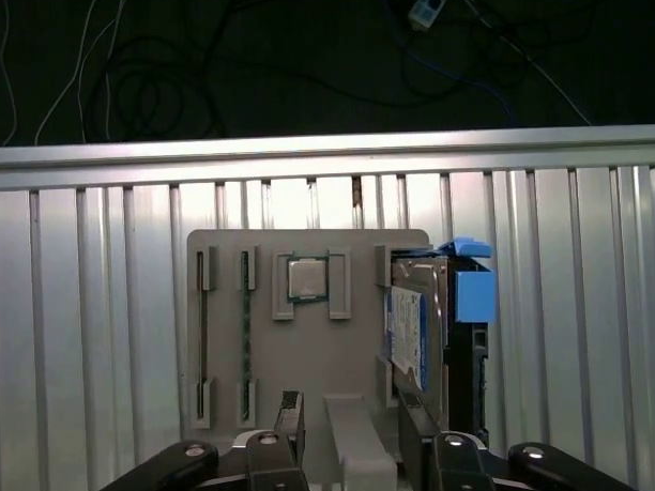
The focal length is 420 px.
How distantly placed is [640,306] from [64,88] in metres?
1.399

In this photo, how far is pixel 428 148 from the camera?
0.380 m

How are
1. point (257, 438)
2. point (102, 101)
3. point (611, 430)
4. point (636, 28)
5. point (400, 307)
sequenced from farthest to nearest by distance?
point (636, 28), point (102, 101), point (611, 430), point (400, 307), point (257, 438)

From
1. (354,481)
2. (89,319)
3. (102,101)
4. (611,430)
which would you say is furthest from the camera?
(102,101)

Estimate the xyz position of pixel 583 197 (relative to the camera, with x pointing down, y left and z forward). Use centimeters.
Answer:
(-4.4, -23.6, 38.9)

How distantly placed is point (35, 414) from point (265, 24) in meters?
1.144

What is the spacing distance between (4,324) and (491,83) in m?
1.282

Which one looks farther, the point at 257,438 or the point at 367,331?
the point at 367,331

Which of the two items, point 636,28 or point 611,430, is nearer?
point 611,430

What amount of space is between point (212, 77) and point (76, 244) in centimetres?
96.0

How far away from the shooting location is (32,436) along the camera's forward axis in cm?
35.2

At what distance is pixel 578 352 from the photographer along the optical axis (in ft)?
1.258

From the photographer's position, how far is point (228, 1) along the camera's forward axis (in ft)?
3.905

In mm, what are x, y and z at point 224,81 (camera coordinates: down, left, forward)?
(-462, 291, 1188)

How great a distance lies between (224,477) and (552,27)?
4.971ft

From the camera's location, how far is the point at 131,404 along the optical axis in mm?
358

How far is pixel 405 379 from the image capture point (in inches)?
11.58

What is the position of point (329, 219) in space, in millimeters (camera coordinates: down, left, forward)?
(-23, -1, 374)

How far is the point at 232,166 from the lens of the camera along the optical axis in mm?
371

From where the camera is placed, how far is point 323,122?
1.202 meters

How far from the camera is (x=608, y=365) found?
384 mm

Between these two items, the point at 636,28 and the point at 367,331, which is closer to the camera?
the point at 367,331

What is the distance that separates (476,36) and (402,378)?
1231mm
